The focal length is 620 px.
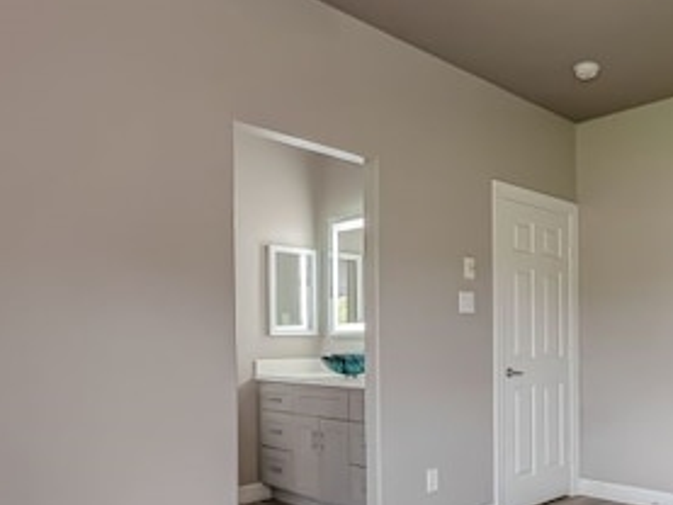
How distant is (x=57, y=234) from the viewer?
100 inches

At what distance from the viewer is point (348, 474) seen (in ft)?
12.3

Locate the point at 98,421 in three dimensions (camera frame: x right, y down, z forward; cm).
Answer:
(-83, 65, 251)

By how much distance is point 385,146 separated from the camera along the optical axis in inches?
135

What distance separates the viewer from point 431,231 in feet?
11.8

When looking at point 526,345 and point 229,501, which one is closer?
point 229,501

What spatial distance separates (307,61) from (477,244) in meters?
1.40

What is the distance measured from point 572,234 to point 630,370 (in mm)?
1110

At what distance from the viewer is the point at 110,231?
2.64m

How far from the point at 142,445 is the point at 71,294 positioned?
0.62 meters

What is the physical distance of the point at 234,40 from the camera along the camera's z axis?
118 inches

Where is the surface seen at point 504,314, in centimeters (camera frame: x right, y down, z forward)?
(110, 40, 388)

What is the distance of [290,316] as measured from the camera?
5.20 m

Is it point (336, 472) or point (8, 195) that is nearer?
point (8, 195)

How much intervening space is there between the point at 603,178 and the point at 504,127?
0.92 metres

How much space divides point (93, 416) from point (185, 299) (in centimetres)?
55

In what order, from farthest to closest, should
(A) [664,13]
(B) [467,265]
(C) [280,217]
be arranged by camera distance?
1. (C) [280,217]
2. (B) [467,265]
3. (A) [664,13]

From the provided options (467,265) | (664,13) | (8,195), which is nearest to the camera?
(8,195)

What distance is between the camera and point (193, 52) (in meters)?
2.90

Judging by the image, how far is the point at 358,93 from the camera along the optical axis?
3369 mm

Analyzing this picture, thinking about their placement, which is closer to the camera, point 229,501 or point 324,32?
point 229,501

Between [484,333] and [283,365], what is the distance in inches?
73.4

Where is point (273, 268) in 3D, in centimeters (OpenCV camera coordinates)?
(-42, 16, 513)
